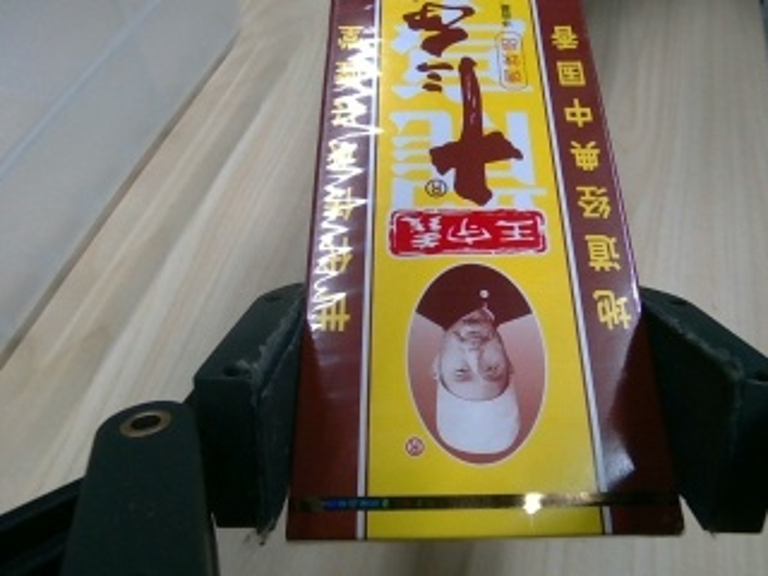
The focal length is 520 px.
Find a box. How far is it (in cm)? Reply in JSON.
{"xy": [481, 421], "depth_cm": 7.4}
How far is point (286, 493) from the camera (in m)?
0.072
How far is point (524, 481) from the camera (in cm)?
7.1
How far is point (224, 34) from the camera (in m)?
0.245
